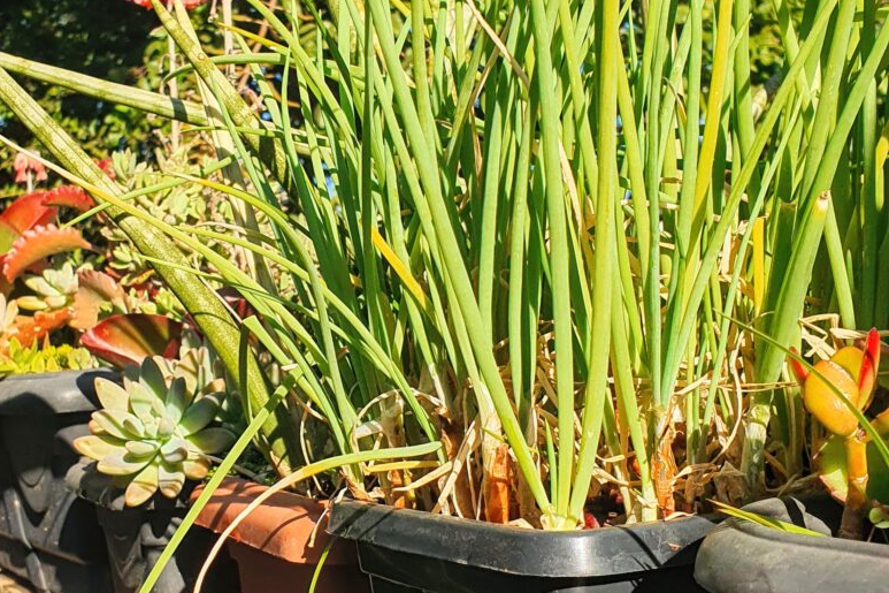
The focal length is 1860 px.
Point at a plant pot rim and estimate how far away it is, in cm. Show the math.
Pixel: (521, 544)
Edge pixels: (330, 529), (690, 554)
Span in the image = sqrt((690 - 330)^2 + (554 - 529)^2) = 361 px
Actual span ≈ 16.3 cm
Depth = focal length * actual span / span in the image = 1860 * 16.3 / 361 = 84.0 cm
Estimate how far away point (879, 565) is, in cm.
73.9
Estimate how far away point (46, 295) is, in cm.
171.7
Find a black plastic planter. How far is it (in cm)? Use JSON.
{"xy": [23, 483], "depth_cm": 150.0}
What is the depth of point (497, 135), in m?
0.922
